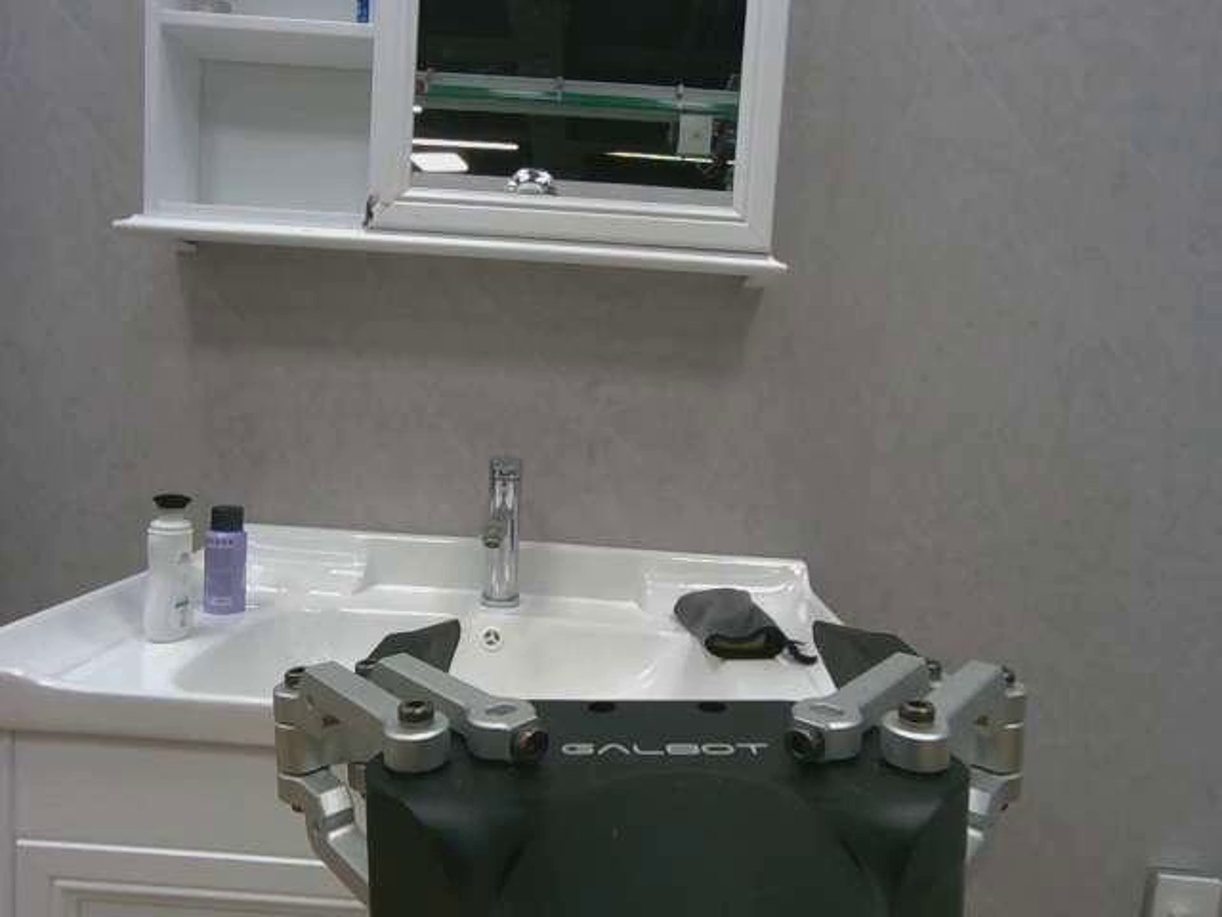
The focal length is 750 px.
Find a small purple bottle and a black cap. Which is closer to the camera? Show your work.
Small purple bottle: at (226, 560), depth ≈ 80.4 cm
Black cap: at (172, 501), depth ≈ 71.5 cm
Depths: 71.5 < 80.4
Closer: black cap
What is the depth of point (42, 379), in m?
0.97
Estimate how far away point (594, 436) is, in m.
0.96
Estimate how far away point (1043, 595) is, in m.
0.97
